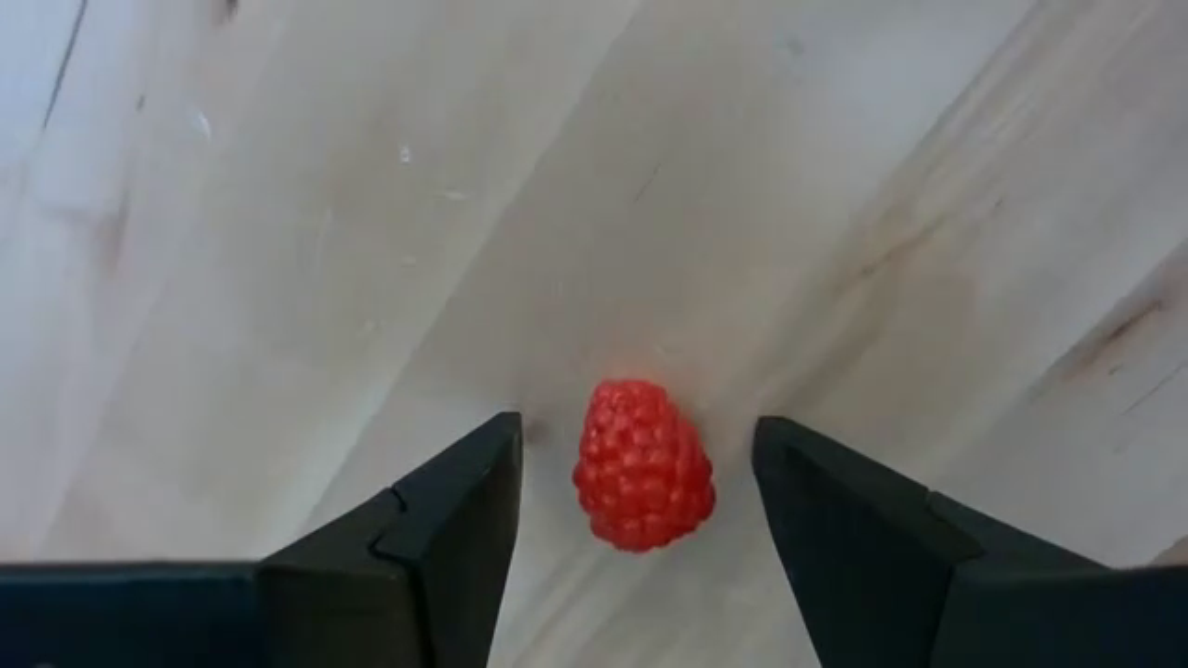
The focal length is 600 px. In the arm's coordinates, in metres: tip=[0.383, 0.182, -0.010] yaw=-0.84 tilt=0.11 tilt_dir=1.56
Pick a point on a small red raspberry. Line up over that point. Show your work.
Small red raspberry: pixel (643, 462)
Where the gripper would land: (654, 443)
Offset right in the picture ≈ -0.002 m
Offset up in the picture ≈ 0.002 m
Picture right, in the arm's axes = (cos(yaw), sin(yaw)) = (cos(-0.84), sin(-0.84)) = (0.667, -0.745)
Picture up, in the arm's axes = (-sin(yaw), cos(yaw)) = (0.745, 0.667)
Move = offset right × picture right + offset up × picture up = -0.002 × (0.667, -0.745) + 0.002 × (0.745, 0.667) = (0.000, 0.003) m
New position = tip + move = (0.383, 0.182) + (0.000, 0.003) = (0.383, 0.185) m
Distance to move = √(0.000² + 0.003²) = 0.003 m
Already lined up (within 0.02 m)? 0.003 < 0.02, so yes
